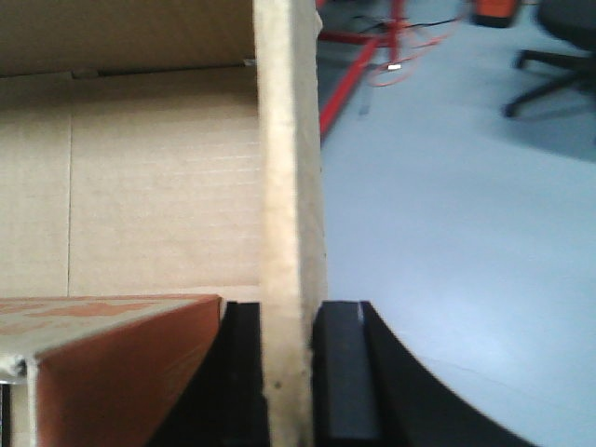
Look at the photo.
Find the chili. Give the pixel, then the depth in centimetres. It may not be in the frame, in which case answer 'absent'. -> absent
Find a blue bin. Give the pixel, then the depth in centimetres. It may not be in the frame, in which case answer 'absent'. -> absent
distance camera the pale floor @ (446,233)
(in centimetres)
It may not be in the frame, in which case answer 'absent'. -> About 120.3 centimetres
